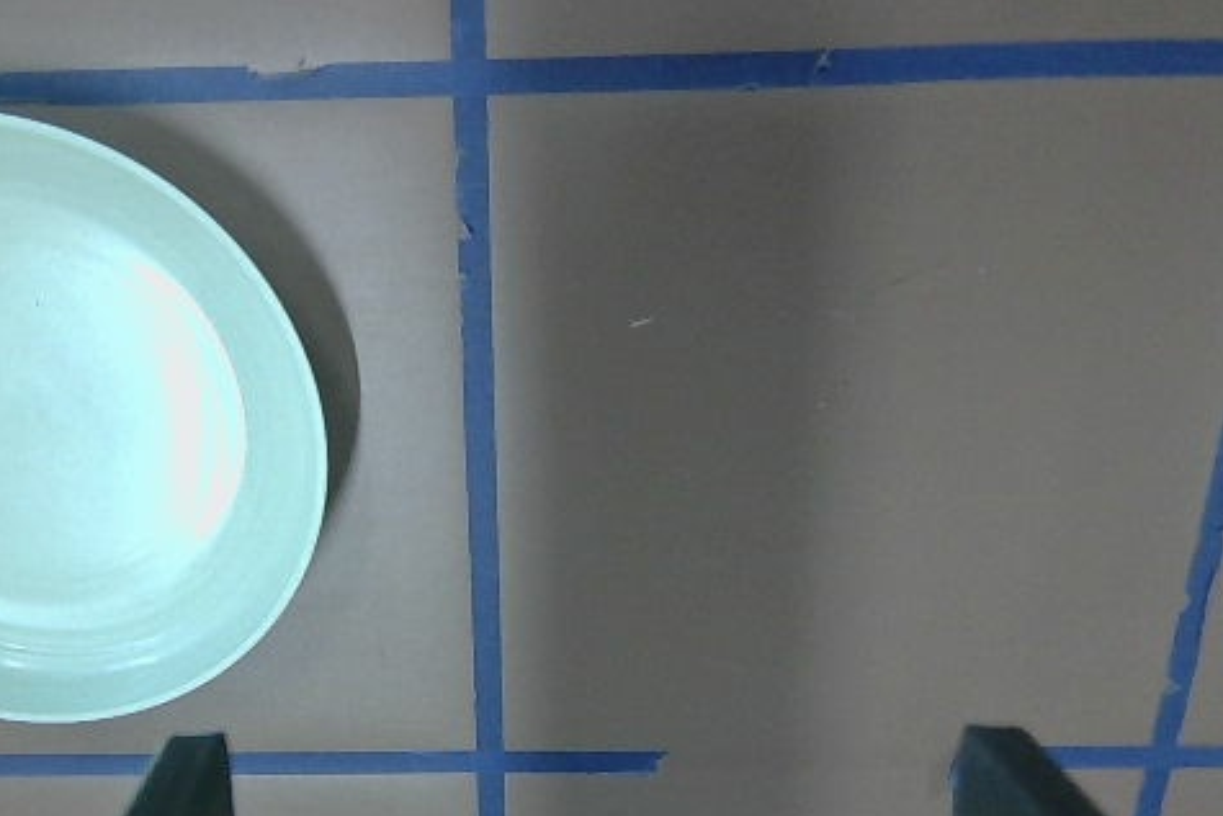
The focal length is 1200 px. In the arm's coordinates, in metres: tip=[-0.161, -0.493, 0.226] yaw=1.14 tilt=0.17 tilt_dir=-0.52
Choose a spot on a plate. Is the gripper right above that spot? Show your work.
Plate: at (1, 413)
Spot straight below the gripper: (567, 324)
Error right in the picture ≈ -0.179 m
Error up in the picture ≈ -0.025 m
Picture right, in the arm's axes = (cos(yaw), sin(yaw)) = (cos(1.14), sin(1.14)) = (0.418, 0.909)
Picture up, in the arm's axes = (-sin(yaw), cos(yaw)) = (-0.909, 0.418)
Move = error right · picture right + error up · picture up = -0.179 · (0.418, 0.909) + (-0.025) · (-0.909, 0.418) = (-0.052, -0.173) m
Goal = tip + move = (-0.161, -0.493) + (-0.052, -0.173) = (-0.213, -0.666) m
Length of the move = √((-0.052)² + (-0.173)²) = 0.181 m
Lined up (within 0.02 m)? 0.181 ≥ 0.02, so no
